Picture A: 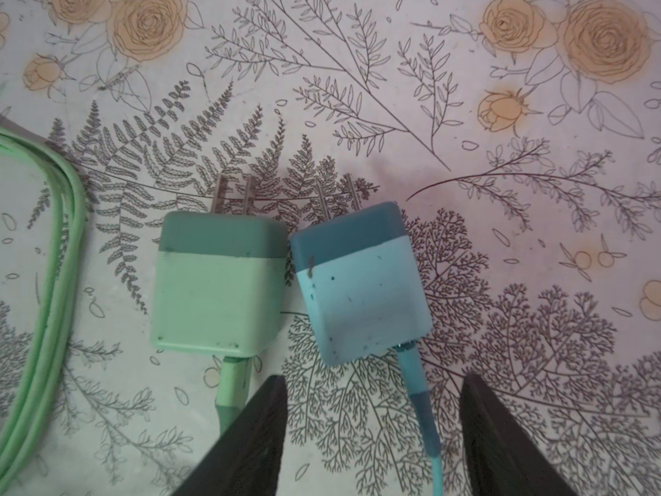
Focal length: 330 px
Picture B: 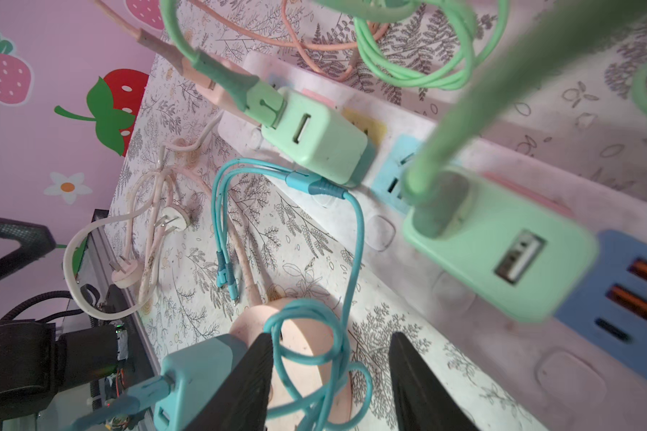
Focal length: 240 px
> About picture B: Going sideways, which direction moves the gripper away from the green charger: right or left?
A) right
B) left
B
